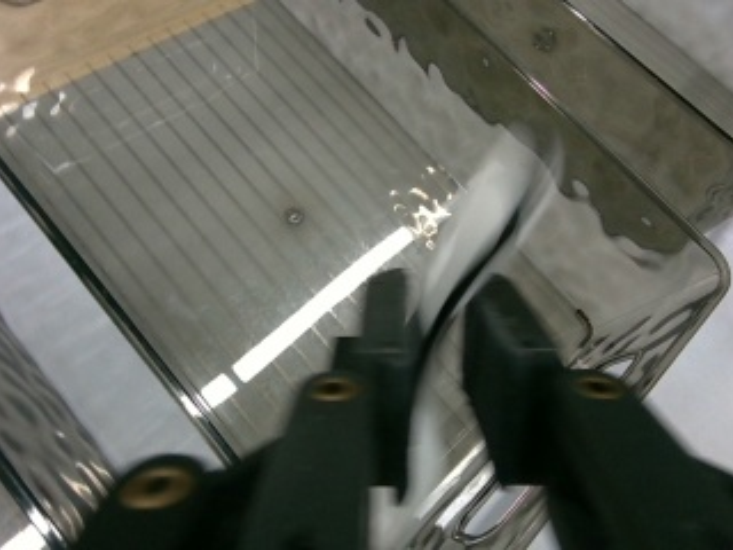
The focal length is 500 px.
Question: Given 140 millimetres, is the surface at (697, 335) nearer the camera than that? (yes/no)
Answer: No

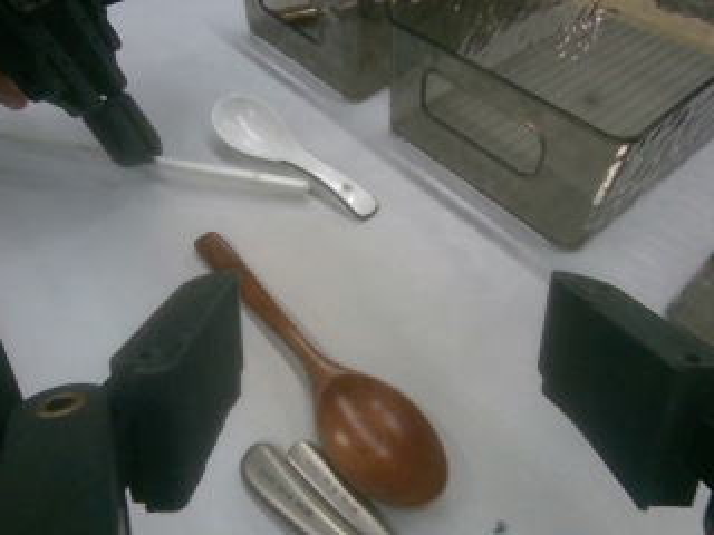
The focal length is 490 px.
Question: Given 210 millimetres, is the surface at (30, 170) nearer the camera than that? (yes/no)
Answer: No

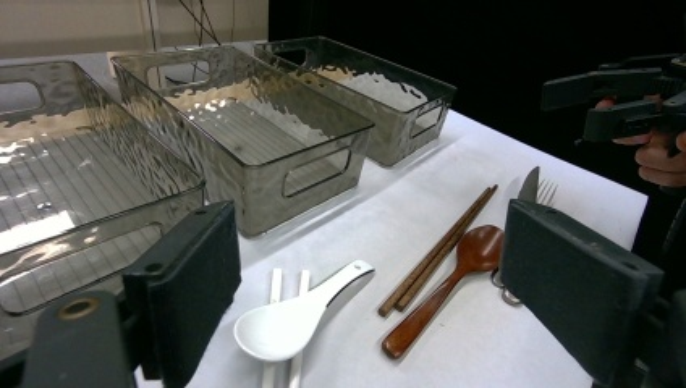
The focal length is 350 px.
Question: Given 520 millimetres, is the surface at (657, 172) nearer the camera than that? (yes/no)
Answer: Yes

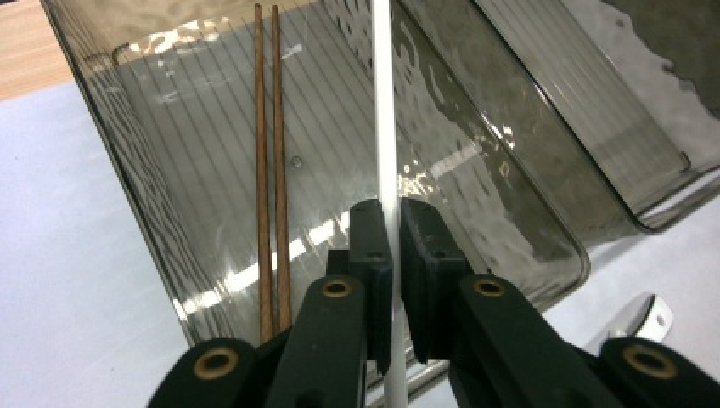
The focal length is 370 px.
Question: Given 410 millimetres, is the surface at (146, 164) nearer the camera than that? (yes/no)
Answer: Yes

